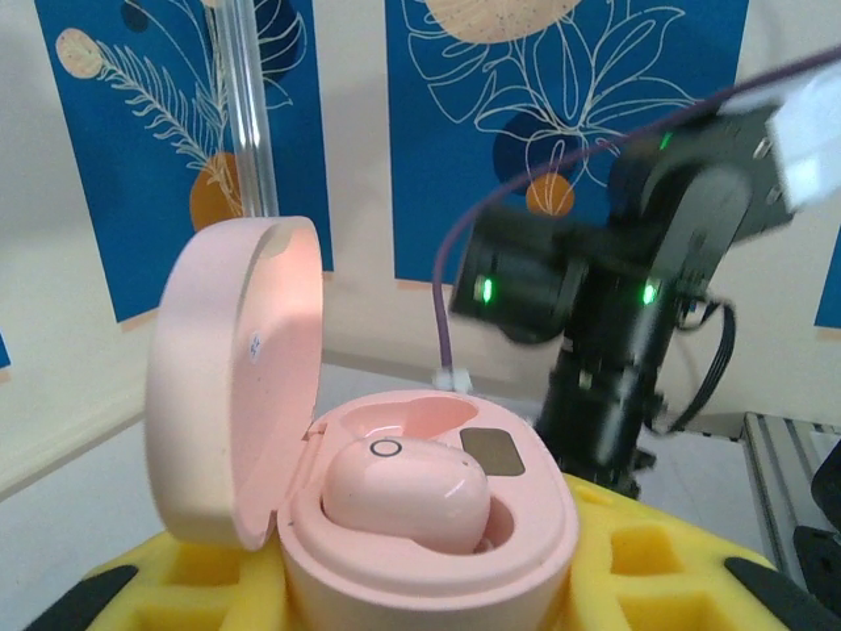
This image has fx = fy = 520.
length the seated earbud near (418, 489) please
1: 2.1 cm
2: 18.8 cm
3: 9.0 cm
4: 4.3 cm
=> 1
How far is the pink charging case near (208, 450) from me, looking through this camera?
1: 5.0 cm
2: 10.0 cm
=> 1
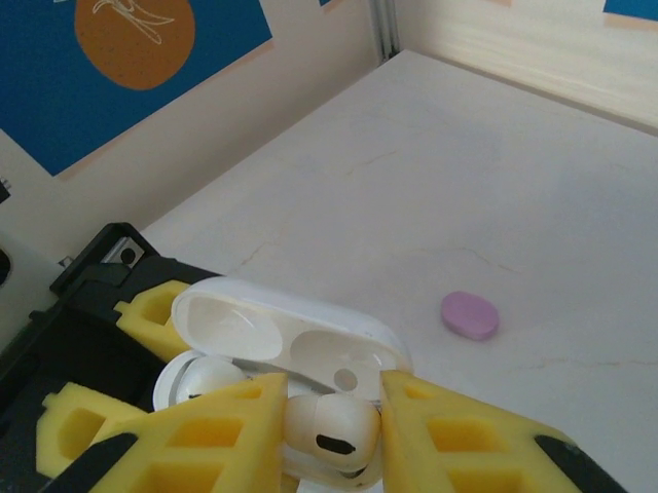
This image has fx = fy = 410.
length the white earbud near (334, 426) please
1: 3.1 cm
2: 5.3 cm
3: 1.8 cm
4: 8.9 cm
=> 3
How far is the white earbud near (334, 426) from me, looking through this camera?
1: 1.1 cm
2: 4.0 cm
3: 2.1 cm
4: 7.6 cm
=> 4
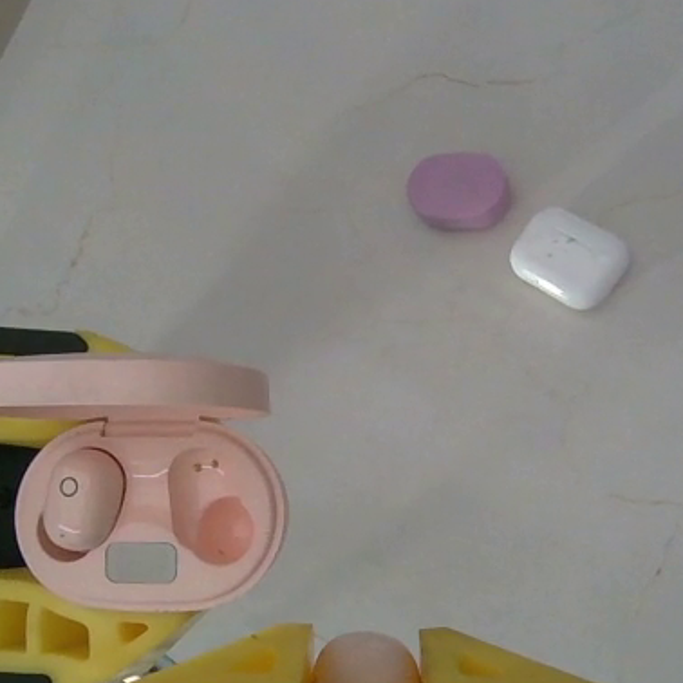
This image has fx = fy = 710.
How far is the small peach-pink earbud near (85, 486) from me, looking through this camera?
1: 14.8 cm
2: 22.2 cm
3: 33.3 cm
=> 1
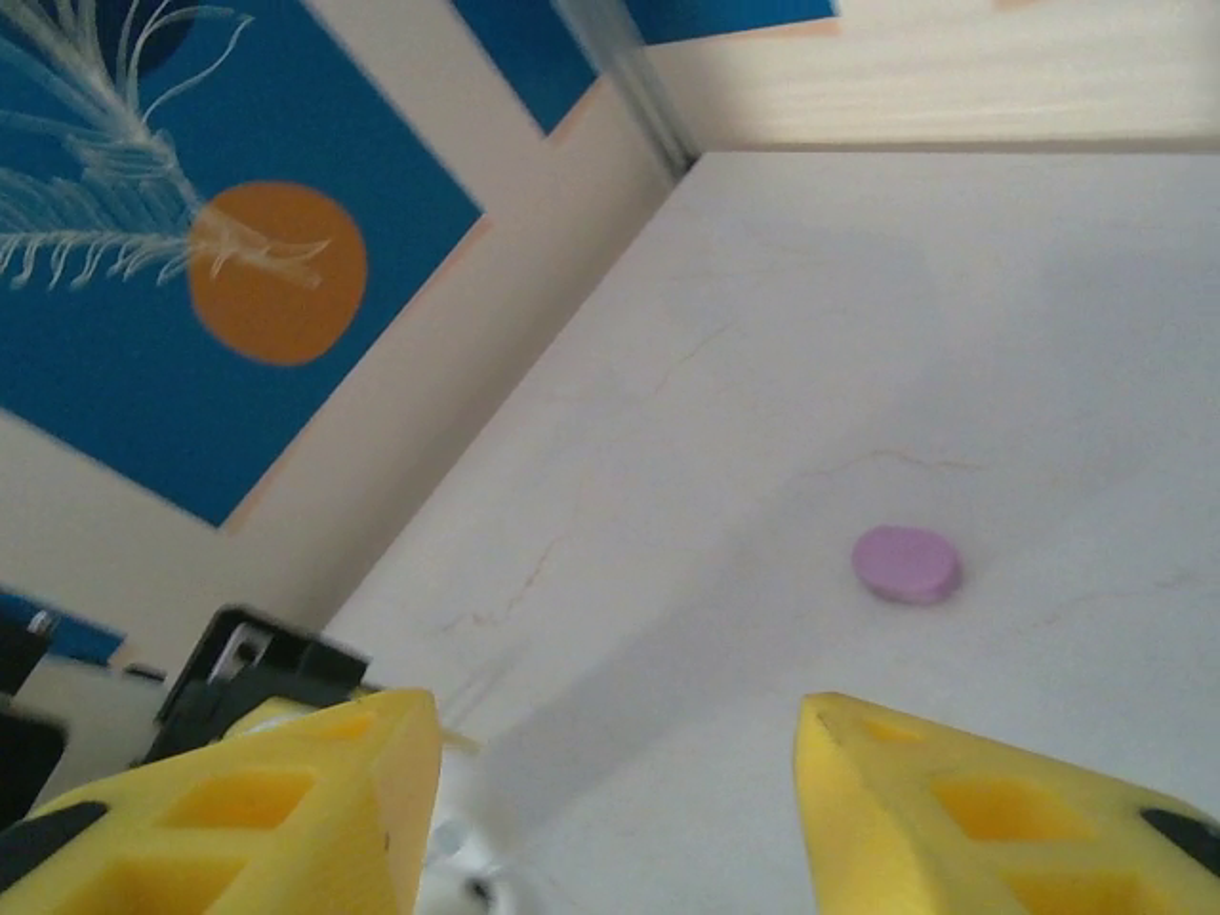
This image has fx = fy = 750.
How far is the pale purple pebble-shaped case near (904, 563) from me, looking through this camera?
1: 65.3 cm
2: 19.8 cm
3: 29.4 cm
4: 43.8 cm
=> 4
